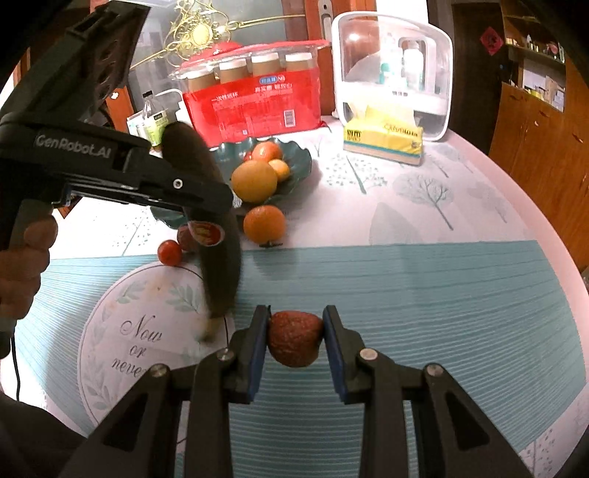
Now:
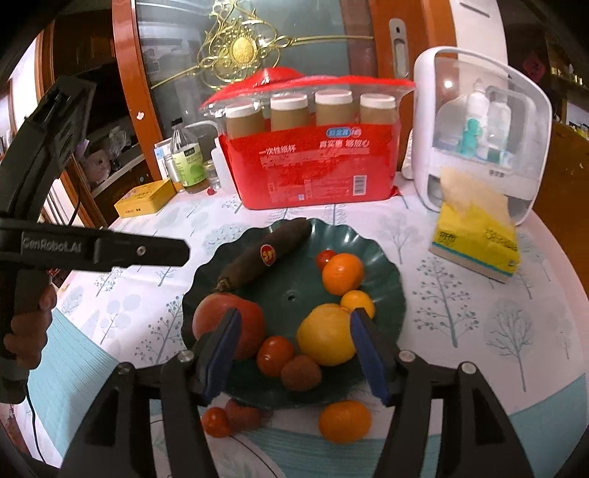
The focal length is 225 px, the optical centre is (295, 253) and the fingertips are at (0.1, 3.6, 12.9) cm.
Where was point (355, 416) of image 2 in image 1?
[269, 211]
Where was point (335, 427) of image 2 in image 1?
[255, 224]
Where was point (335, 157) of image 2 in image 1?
[267, 97]
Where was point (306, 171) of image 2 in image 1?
[247, 111]
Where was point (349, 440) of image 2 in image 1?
[268, 239]
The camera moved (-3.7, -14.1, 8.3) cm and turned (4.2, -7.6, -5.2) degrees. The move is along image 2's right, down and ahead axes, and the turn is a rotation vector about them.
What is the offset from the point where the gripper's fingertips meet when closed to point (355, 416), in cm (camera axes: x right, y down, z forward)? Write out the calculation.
In image 1: (269, 211)
Lens distortion: too large to triangulate
Estimated depth ~ 12.5 cm
Right of the camera ~ 4.2 cm
Down from the camera ~ 11.6 cm
From the fingertips = (right, down, depth) - fingertips = (4.2, 11.6, 12.5) - (0.1, 3.6, 12.9) = (4.1, 8.0, -0.4) cm
Between the fingers? no
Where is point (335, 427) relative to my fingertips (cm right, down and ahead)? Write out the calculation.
In image 1: (255, 224)
Lens distortion: too large to triangulate
Estimated depth ~ 12.3 cm
Right of the camera ~ 2.9 cm
Down from the camera ~ 12.5 cm
From the fingertips = (right, down, depth) - fingertips = (2.9, 12.5, 12.3) - (0.1, 3.6, 12.9) = (2.8, 8.9, -0.6) cm
Between the fingers? no
